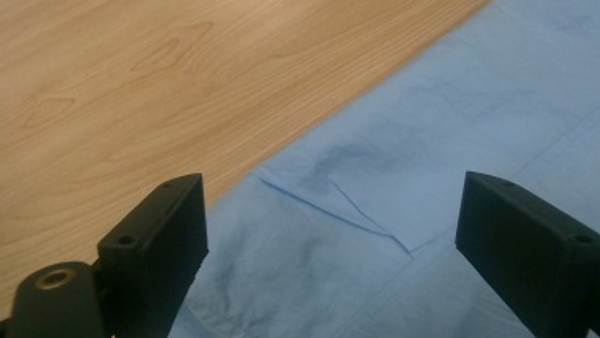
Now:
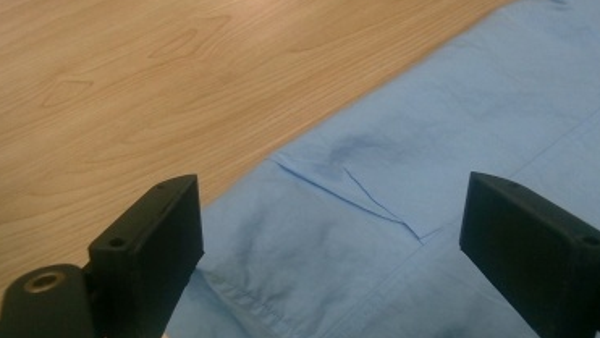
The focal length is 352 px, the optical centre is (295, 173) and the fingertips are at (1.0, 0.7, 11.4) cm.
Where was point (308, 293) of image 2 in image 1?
[291, 316]
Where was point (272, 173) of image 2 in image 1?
[254, 189]
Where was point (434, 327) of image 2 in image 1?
out of view
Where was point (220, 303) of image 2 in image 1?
[203, 328]
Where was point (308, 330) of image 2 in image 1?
out of view
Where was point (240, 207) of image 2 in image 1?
[220, 228]
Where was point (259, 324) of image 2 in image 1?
out of view
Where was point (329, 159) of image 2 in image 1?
[313, 171]
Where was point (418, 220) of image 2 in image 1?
[408, 233]
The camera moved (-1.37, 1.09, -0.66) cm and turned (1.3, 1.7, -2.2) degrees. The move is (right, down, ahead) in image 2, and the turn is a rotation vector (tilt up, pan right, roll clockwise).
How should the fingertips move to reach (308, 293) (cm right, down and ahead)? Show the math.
In image 1: (291, 316)
Lens distortion: small
Without the rotation = (291, 316) rotated by (-1.3, -1.7, 2.2) degrees = (275, 325)
Shift in x = 275 - 308 = -33 px
Pixels from centre = 275 - 295 = -20 px
Depth = (focal length × move right - pixels from centre × move ahead) / shift = (352 × (-1.37) - (-20) × (-0.66)) / (-33) = (-482.24 - 13.2) / (-33) = -495.44 / (-33) = 15.0 cm
Right of the camera = (x - centre x) × depth / focal length = (308 - 295) × 15.0 / 352 = 0.6 cm
Down from the camera = (y - centre y) × depth / focal length = (293 - 173) × 15.0 / 352 = 5.1 cm
Offset = (right, down, depth) - fingertips = (0.6, 5.1, 15.0) - (1.0, 0.7, 11.4) = (-0.4, 4.4, 3.6) cm
Is that point where the fingertips would close? no
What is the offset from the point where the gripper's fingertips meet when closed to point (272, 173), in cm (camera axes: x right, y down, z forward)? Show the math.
In image 1: (254, 189)
Lens distortion: small
Without the rotation = (254, 189) rotated by (-1.3, -1.7, 2.2) degrees = (243, 195)
Shift in x = 243 - 272 = -29 px
Pixels from centre = 243 - 295 = -52 px
Depth = (focal length × move right - pixels from centre × move ahead) / shift = (352 × (-1.37) - (-52) × (-0.66)) / (-29) = (-482.24 - 34.32) / (-29) = -516.56 / (-29) = 17.8 cm
Right of the camera = (x - centre x) × depth / focal length = (272 - 295) × 17.8 / 352 = -1.2 cm
Down from the camera = (y - centre y) × depth / focal length = (173 - 173) × 17.8 / 352 = 0.0 cm
Offset = (right, down, depth) - fingertips = (-1.2, 0.0, 17.8) - (1.0, 0.7, 11.4) = (-2.2, -0.7, 6.4) cm
Is that point where the fingertips would close? no
